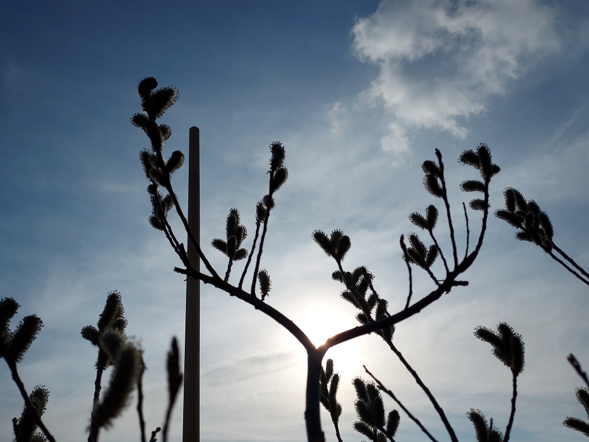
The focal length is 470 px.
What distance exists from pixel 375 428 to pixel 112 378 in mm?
2773

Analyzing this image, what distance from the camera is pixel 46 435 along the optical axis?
4.66 ft

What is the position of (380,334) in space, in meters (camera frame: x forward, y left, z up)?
(2.95, -0.54, -0.72)

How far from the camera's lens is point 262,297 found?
2.55 metres

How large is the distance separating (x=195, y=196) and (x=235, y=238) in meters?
2.47

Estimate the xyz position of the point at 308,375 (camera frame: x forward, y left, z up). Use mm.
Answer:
(1769, -53, -588)

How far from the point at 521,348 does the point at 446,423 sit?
1.82 feet

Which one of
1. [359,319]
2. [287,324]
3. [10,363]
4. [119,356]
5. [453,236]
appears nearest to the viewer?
[119,356]

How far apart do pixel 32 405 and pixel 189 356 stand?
3042 mm

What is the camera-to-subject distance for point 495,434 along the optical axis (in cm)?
246

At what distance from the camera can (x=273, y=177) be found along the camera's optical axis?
2431 mm

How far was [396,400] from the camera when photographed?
2629mm

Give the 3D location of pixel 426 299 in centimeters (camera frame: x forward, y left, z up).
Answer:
(206, -58, -35)

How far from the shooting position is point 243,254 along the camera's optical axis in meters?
2.80

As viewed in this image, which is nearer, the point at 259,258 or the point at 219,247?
the point at 259,258

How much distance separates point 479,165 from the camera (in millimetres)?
2741

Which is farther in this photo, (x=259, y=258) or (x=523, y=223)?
(x=523, y=223)

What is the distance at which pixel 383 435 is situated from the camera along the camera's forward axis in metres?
3.55

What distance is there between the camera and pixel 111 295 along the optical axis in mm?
2144

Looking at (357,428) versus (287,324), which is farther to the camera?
(357,428)

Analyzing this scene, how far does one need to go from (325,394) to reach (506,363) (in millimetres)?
1417

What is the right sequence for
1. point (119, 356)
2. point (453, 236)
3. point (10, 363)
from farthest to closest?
point (453, 236) > point (10, 363) > point (119, 356)

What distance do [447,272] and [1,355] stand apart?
1.85 m
